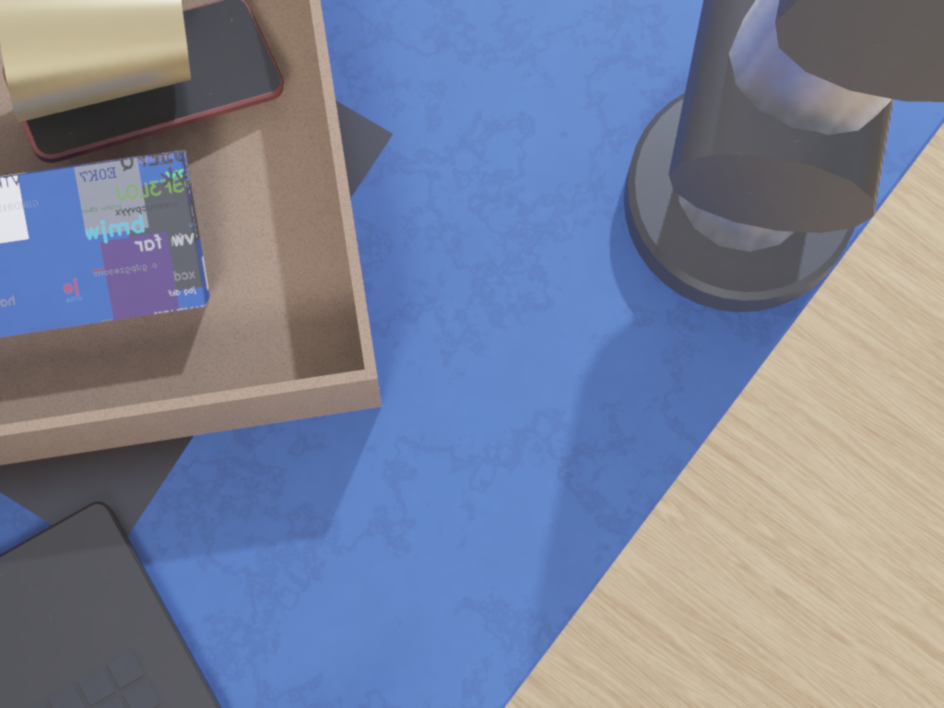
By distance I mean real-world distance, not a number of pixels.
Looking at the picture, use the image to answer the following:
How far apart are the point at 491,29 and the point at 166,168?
23.5 cm

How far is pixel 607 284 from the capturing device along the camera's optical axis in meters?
1.141

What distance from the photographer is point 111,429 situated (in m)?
1.064

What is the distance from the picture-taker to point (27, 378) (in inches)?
44.04

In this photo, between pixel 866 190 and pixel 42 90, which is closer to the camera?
pixel 866 190

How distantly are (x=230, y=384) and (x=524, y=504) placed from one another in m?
0.190

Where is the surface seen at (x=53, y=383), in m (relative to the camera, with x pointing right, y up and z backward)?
(-0.251, -0.017, -1.118)

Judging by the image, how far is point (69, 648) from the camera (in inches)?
42.20

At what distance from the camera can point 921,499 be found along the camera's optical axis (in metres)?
1.831

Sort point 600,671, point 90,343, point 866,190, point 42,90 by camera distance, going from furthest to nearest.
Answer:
point 600,671, point 90,343, point 42,90, point 866,190

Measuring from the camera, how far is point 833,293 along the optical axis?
1880 millimetres

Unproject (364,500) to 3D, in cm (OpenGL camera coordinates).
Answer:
(-6.4, -8.7, -110.7)

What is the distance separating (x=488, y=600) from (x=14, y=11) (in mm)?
430

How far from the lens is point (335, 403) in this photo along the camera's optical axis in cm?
109.2

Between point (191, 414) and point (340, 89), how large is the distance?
0.240m

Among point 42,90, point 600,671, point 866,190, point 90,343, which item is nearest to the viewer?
point 866,190

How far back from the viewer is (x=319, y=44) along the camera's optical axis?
1.095 metres

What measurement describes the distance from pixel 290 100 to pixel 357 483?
0.806ft

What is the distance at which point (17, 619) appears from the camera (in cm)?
107.6

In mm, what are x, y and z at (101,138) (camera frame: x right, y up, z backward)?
(-221, 128, -1112)

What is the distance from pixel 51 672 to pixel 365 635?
7.12 inches

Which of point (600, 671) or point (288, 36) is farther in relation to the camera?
point (600, 671)

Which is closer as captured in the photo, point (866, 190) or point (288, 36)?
point (866, 190)
